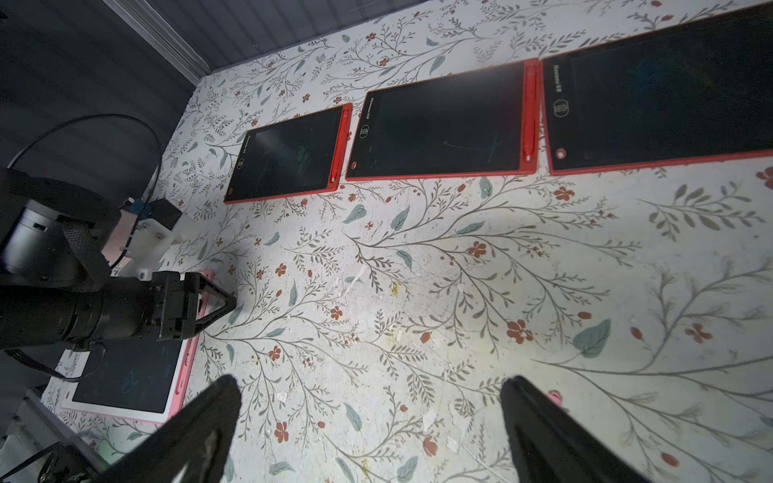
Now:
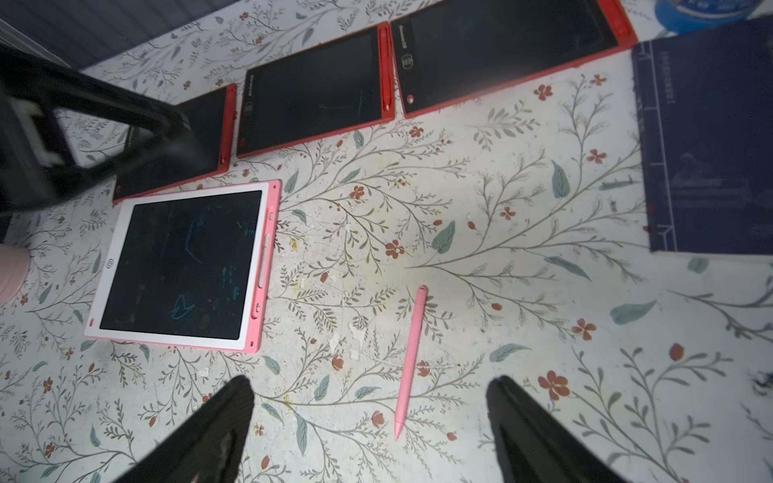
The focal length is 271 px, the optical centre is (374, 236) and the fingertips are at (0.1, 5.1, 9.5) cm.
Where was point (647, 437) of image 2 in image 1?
out of view
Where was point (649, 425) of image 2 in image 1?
out of view
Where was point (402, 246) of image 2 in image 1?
[531, 330]
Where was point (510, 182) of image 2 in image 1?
[705, 291]
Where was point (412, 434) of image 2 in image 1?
out of view
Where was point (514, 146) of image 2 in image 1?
[717, 242]
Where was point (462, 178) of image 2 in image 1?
[627, 267]
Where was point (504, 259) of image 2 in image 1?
[688, 395]
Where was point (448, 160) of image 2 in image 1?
[607, 239]
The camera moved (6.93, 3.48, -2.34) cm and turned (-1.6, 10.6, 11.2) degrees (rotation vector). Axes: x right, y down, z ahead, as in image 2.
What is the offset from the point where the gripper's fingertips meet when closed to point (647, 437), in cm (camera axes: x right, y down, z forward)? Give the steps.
Same point in image 1: out of view, so can't triangulate
Depth ≈ 18.3 cm
Right of the camera ≈ 18.5 cm
Down from the camera ≈ 12.7 cm
From the fingertips = (right, down, depth) - fingertips = (18.5, 12.7, 18.3) - (0.1, 5.1, 9.5) = (18.4, 7.6, 8.8) cm
Would the fingertips close on that exact spot? no
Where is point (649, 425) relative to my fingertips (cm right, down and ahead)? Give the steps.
Same point in image 1: out of view, so can't triangulate
Depth ≈ 18.4 cm
Right of the camera ≈ 18.7 cm
Down from the camera ≈ 12.0 cm
From the fingertips = (right, down, depth) - fingertips = (18.7, 12.0, 18.4) - (0.1, 5.1, 9.5) = (18.6, 6.9, 8.9) cm
Would the fingertips close on that exact spot? no
